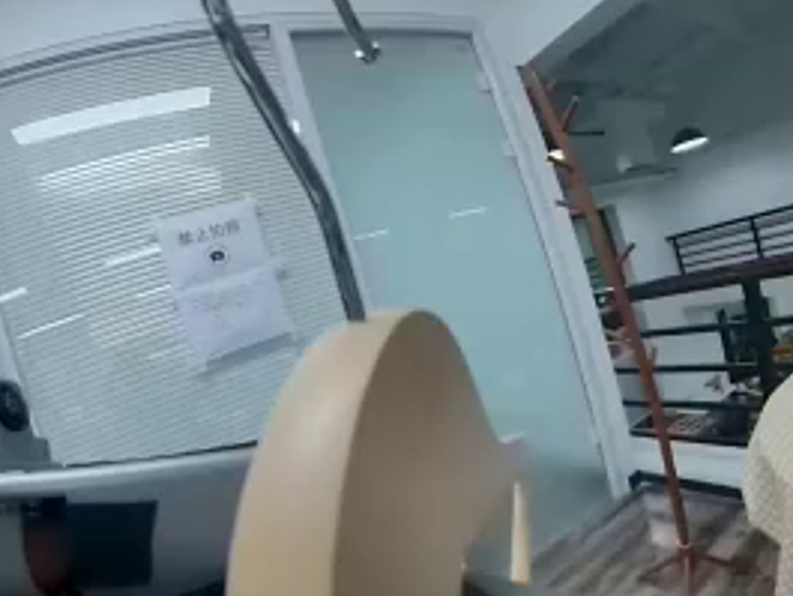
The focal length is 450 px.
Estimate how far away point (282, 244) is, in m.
1.52
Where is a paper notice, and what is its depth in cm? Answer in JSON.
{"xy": [225, 292], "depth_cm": 140.6}
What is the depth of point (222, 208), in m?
1.42
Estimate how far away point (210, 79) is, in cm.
142.6
